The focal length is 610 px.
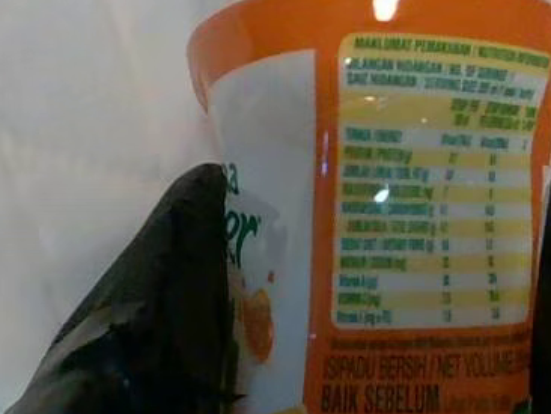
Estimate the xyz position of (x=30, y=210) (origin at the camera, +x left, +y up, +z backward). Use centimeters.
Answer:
(4.2, 0.0, -11.0)

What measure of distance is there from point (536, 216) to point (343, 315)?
2.4 centimetres

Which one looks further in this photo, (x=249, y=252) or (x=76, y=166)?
(x=76, y=166)

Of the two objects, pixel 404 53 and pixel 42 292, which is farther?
pixel 42 292

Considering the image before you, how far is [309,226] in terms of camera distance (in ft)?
0.222

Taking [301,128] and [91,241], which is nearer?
[301,128]

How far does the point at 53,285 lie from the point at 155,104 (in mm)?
35

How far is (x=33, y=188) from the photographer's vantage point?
0.361 ft

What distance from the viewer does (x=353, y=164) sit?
66 mm

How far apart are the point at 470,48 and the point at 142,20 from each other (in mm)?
69

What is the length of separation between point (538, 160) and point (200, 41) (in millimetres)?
44

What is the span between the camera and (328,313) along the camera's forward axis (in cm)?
6.8

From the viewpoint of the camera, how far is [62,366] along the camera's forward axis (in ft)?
0.213

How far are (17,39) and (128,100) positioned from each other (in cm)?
2.1

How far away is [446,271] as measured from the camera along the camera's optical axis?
0.215 feet

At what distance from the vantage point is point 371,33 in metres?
0.064

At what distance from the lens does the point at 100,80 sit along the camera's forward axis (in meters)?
0.112

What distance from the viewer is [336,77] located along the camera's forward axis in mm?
65

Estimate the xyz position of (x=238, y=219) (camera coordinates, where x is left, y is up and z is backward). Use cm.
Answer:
(0.4, -0.1, -7.5)

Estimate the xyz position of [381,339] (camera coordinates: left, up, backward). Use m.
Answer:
(-0.011, -0.014, -0.066)
